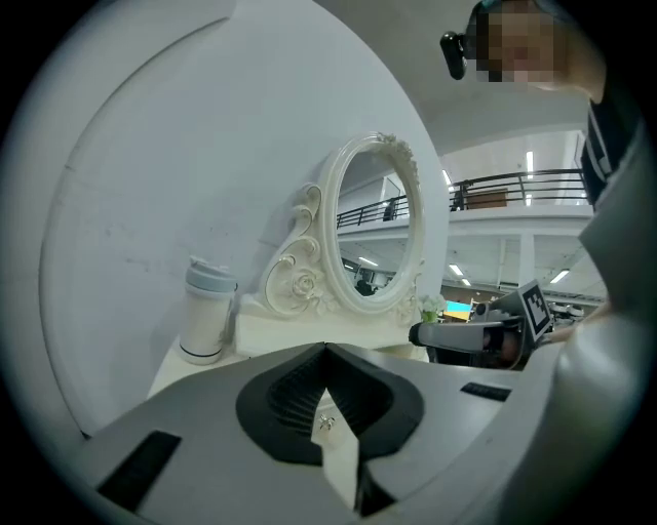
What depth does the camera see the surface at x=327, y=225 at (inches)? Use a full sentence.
The surface at x=327, y=225 lies at roughly 14.6 in from the camera.
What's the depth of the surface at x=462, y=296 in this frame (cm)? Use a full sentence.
Relative to the camera, the surface at x=462, y=296 sits at a depth of 565.6 cm.
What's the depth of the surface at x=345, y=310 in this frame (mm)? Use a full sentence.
The depth of the surface at x=345, y=310 is 437 mm.
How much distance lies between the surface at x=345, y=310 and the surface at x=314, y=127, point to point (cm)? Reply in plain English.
Straight-line distance, the surface at x=345, y=310 to the surface at x=314, y=127: 57.8 cm.
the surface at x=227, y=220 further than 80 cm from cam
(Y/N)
N.
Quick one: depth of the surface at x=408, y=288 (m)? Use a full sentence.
From the viewpoint of this photo, the surface at x=408, y=288 is 0.600 m away.
